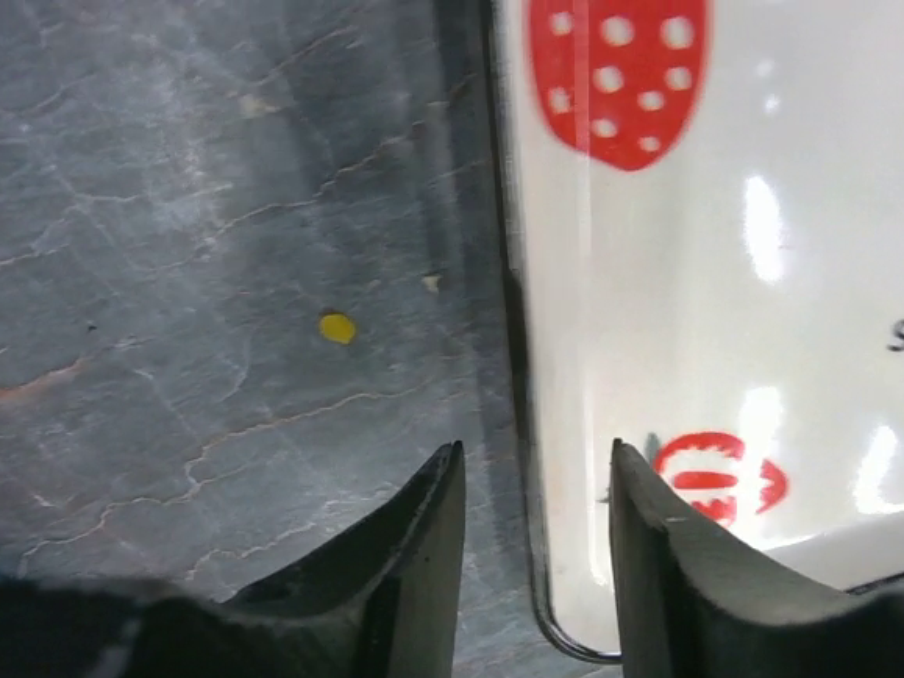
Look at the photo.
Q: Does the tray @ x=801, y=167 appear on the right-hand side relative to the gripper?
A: Yep.
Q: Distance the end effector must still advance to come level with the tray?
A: 6.8 cm.
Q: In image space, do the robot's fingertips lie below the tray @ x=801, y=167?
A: Yep.
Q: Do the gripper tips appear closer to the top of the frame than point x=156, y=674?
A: Yep.
